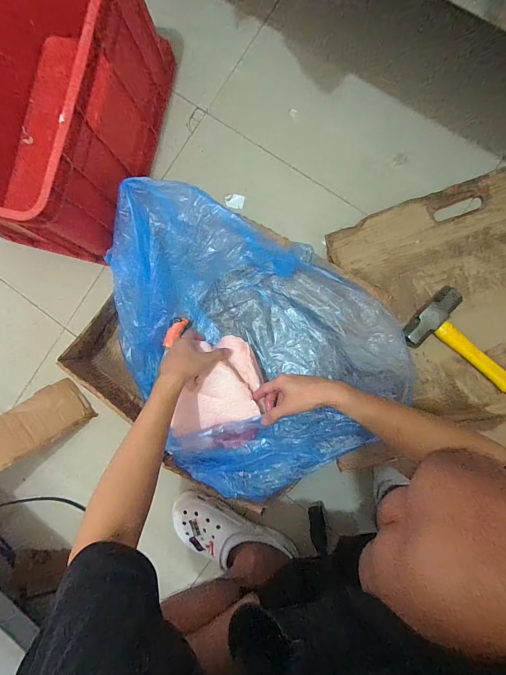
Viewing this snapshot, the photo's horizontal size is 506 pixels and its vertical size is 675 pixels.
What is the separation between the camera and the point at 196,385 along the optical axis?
0.623 metres

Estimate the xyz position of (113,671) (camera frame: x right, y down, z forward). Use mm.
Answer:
(-127, 304, 270)

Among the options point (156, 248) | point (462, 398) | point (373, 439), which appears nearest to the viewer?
point (373, 439)

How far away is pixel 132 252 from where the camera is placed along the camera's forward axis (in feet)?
1.977

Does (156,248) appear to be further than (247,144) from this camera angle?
No

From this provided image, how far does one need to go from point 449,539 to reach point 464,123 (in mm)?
902

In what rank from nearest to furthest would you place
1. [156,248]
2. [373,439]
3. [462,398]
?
[373,439] < [156,248] < [462,398]

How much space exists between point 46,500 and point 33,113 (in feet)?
3.088

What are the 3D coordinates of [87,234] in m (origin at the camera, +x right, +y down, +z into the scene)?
(-0.333, -0.202, 0.661)

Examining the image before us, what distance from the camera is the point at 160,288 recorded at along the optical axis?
1.959ft

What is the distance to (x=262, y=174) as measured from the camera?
0.747 meters

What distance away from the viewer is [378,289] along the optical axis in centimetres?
65.5

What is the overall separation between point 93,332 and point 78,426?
0.226m

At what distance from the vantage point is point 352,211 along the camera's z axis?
716 millimetres

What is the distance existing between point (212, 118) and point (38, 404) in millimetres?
759

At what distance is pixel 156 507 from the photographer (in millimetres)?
707

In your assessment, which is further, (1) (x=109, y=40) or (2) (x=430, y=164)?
(2) (x=430, y=164)

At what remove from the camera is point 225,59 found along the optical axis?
0.768m

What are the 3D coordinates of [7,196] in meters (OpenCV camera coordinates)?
(-0.583, -0.330, 0.791)

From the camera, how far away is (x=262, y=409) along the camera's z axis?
2.053ft

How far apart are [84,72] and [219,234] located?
1.005 feet

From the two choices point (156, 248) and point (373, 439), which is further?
point (156, 248)

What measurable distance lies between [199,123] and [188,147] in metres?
0.060
